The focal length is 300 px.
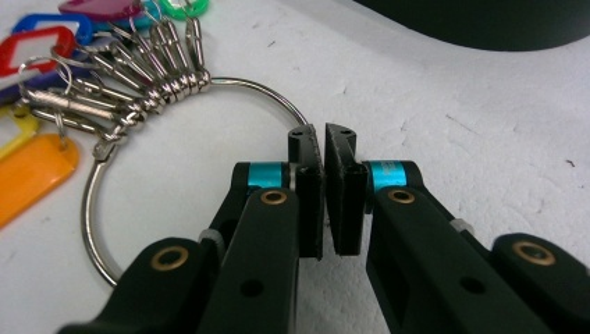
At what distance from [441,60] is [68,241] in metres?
0.162

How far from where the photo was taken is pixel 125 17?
0.133m

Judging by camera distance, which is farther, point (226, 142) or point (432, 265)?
point (226, 142)

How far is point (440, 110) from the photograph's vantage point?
0.121 metres

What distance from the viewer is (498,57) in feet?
0.434

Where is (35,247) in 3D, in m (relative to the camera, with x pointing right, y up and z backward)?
(-0.087, -0.027, -0.101)

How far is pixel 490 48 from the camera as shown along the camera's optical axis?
13.3cm

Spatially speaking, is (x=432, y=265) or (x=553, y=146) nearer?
(x=432, y=265)

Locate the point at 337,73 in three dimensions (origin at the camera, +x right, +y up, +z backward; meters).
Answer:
(0.019, 0.041, -0.131)

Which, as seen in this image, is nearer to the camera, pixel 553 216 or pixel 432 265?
pixel 432 265

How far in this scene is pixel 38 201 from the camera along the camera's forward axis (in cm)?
10.7

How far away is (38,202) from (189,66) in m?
0.077

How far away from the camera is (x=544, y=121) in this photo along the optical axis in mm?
117

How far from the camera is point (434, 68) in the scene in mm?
131

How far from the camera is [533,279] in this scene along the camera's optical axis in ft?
0.162

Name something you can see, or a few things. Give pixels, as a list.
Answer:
- large metal key ring [260, 86]

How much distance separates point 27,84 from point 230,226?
0.102m

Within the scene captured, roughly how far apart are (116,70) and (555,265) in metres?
0.146
